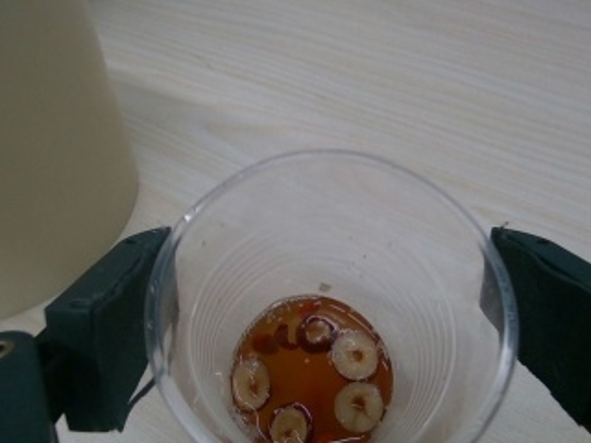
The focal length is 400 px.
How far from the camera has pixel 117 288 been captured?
6.8cm

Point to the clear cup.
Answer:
[327,312]

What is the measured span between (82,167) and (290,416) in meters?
0.132

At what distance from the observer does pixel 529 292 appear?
3.09 inches

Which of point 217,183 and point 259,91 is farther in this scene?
point 259,91

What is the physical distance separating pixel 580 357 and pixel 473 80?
9.84 inches

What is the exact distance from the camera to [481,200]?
0.214 metres

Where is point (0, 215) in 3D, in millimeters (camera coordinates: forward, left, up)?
(142, 105, 2)

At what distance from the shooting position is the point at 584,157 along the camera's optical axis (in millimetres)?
233

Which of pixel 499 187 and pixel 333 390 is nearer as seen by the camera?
pixel 333 390

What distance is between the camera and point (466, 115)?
0.253m

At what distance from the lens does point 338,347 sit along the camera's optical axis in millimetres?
90

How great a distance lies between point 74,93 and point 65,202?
43mm

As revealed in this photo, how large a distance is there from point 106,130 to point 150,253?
11.6 centimetres

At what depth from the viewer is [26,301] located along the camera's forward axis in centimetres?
17.3

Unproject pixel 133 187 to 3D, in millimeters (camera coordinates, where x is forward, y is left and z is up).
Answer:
(207, 84, 18)

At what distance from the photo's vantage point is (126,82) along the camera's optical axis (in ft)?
0.881

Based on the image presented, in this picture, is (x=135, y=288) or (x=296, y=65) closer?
(x=135, y=288)
